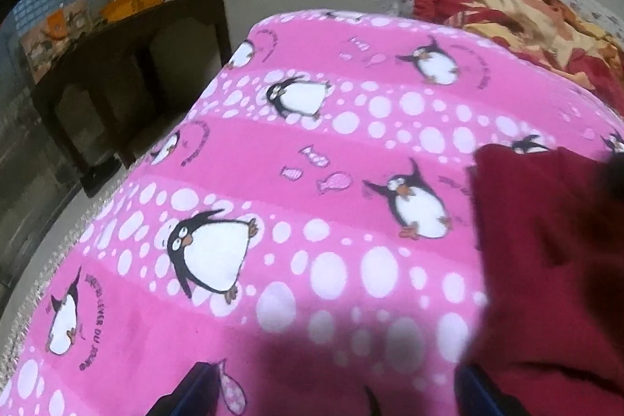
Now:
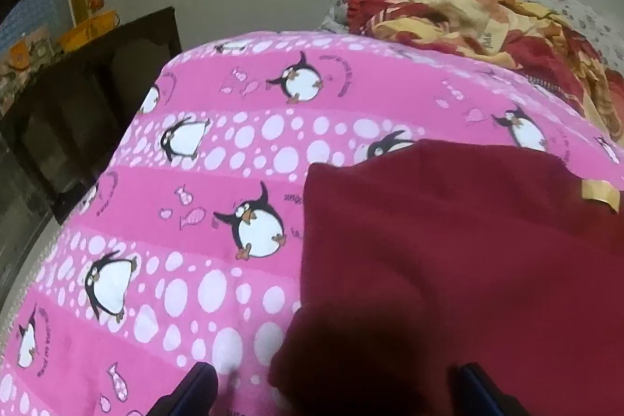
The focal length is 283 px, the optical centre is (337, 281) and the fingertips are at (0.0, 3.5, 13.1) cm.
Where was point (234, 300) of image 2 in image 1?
[408, 284]
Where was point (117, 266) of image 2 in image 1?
[224, 229]
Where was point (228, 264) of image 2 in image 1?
[393, 242]
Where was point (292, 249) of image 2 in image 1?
[461, 234]
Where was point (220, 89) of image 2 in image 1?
[338, 54]
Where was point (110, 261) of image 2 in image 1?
[210, 221]
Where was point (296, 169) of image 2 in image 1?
[444, 152]
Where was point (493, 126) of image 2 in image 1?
[602, 146]
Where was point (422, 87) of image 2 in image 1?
[549, 98]
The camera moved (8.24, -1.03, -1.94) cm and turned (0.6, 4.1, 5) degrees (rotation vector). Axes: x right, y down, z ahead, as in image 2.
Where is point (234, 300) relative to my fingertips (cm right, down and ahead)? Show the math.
Same point in image 1: (408, 284)
Lens distortion: small
Corrected for the turn = (408, 284) rotated by (-0.6, -4.1, -5) degrees = (387, 282)
Shift in x = 387 - 234 = 153 px
Pixels from centre = 387 - 337 = 50 px
Depth = (focal length * move right - pixels from centre * move ahead) / shift = (283 * 8.24 - 50 * (-1.94)) / 153 = (2331.92 - (-97)) / 153 = 2428.92 / 153 = 15.9 cm
Right of the camera: about -6.1 cm
Down from the camera: about 1.1 cm
From the fingertips = (right, down, depth) - fingertips = (-6.1, 1.1, 15.9) - (0.0, 3.5, 13.1) = (-6.1, -2.4, 2.8) cm
Between the fingers? no
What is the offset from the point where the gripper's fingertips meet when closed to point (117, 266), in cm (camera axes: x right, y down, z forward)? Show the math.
Same point in image 1: (224, 229)
Lens distortion: too large to triangulate
Depth by eye: about 15.6 cm
Right of the camera: about -15.6 cm
Down from the camera: about -1.0 cm
From the fingertips = (right, down, depth) - fingertips = (-15.6, -1.0, 15.6) - (0.0, 3.5, 13.1) = (-15.6, -4.5, 2.5) cm
Between the fingers? no
